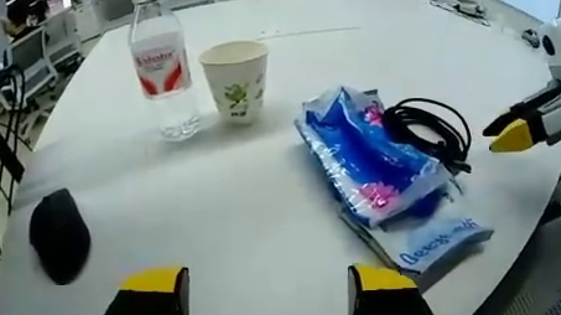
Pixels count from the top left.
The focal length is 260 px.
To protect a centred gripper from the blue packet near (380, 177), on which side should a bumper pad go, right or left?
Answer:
right
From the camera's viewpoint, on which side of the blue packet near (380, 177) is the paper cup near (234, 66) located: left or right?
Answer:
left
